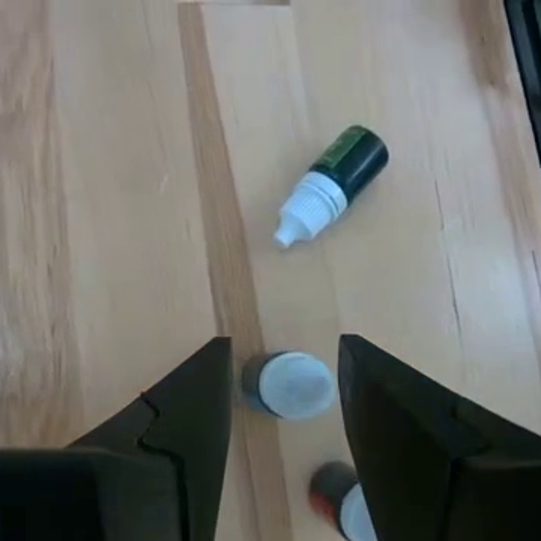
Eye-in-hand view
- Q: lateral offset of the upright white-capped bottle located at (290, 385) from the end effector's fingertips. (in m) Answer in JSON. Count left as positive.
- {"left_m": -0.002}
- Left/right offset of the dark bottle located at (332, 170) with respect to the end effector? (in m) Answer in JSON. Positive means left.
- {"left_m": -0.018}
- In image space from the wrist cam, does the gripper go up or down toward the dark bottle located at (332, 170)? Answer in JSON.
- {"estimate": "up"}
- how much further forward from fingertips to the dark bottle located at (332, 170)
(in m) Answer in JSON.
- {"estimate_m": 0.064}
